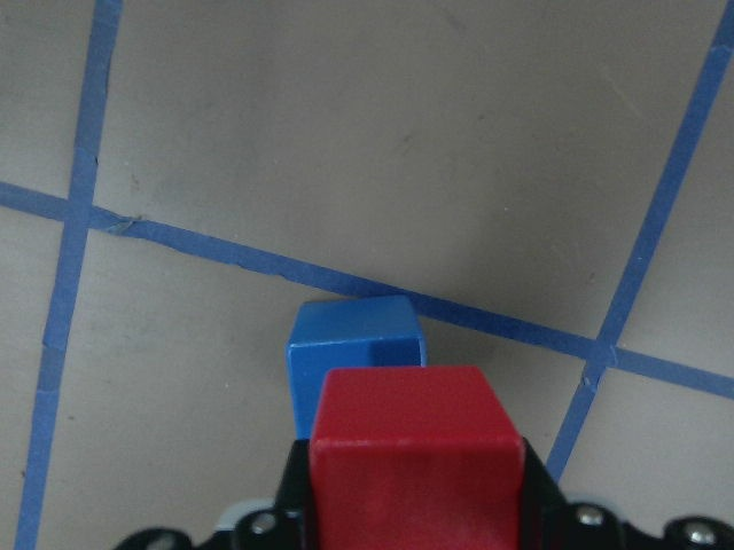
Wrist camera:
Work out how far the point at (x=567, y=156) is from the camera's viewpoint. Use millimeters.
219 millimeters
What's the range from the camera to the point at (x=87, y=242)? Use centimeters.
22.1 centimeters
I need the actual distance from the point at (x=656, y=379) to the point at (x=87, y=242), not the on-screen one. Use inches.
10.1 inches
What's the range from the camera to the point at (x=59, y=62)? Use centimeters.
20.5 centimeters
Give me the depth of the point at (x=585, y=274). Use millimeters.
231 millimeters
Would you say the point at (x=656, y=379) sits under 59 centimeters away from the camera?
Yes
